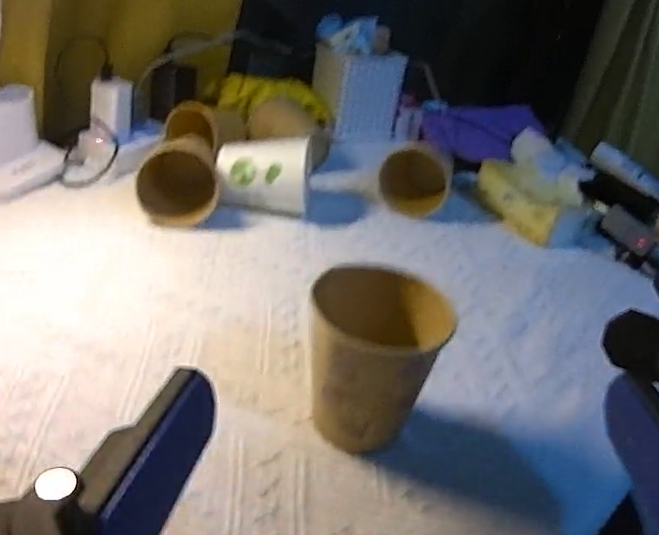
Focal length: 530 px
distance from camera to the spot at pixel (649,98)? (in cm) 105.3 cm.
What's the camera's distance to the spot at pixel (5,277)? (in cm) 33.5 cm.
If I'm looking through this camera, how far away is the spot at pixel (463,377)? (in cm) 33.4 cm.
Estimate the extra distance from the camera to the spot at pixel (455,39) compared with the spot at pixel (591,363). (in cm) 72.6 cm.
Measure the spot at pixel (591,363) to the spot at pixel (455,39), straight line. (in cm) 93.8 cm.
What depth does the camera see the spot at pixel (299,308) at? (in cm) 37.4 cm.
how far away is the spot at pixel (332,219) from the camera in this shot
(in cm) 49.6 cm.
